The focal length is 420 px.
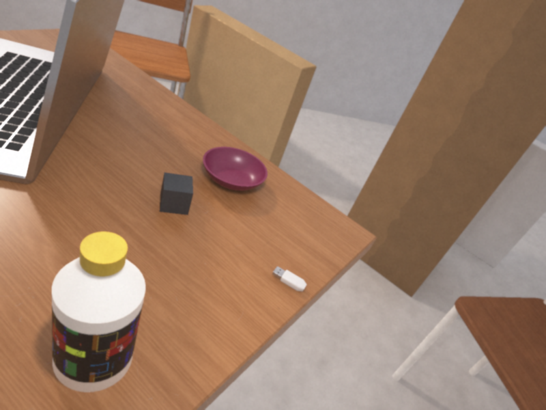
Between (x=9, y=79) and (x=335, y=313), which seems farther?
(x=335, y=313)

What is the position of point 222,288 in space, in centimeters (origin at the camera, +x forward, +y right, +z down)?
(46.9, -5.6, 9.2)

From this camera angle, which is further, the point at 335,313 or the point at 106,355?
the point at 335,313

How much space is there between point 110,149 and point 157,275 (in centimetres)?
23.6

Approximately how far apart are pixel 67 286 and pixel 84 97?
46.2 cm

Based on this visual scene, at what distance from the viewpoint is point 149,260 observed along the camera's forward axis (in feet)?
1.53

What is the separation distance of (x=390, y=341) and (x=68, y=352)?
163.3 centimetres

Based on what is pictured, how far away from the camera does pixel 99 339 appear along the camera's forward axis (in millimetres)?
302

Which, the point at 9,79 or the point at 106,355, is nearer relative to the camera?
the point at 106,355

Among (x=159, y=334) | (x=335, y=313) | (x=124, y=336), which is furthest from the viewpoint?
(x=335, y=313)

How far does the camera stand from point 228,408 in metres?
1.33

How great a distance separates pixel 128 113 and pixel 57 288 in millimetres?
451

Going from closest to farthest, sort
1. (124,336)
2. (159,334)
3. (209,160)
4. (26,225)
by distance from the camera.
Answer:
1. (124,336)
2. (159,334)
3. (26,225)
4. (209,160)

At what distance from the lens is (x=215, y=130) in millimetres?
730

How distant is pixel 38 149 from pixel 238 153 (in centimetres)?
28.0

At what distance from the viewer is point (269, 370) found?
147.3 cm

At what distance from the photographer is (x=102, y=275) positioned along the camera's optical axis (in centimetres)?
28.4

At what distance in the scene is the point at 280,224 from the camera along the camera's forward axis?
1.927 ft

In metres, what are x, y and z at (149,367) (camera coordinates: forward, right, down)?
(0.375, -0.109, 0.144)

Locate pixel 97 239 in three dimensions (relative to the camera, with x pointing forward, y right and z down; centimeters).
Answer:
(29.1, -12.1, 2.4)

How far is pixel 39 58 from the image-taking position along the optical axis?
71.2 cm

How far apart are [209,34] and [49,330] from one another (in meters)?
2.16

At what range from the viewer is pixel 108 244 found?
29.1 centimetres
